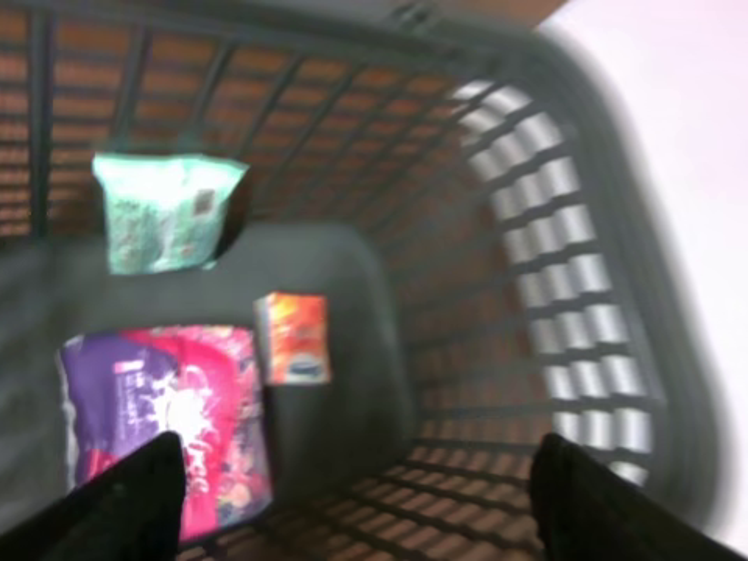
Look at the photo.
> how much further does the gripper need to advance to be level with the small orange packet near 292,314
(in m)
0.289
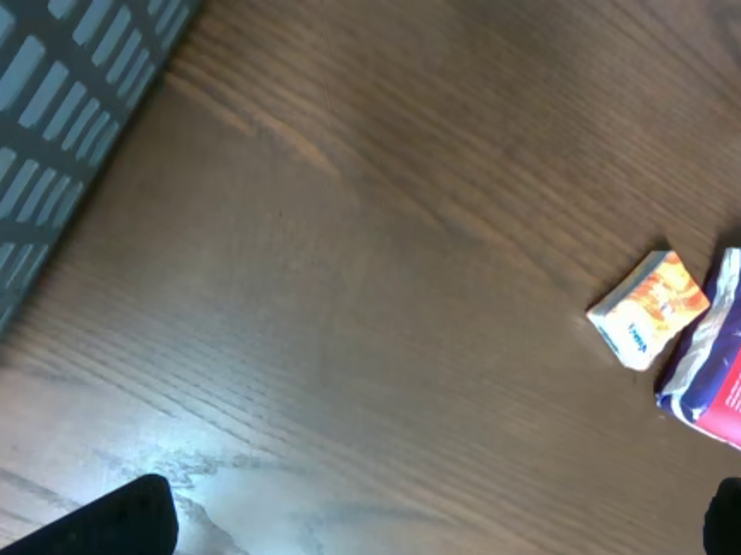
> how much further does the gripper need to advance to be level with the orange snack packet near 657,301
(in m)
0.277
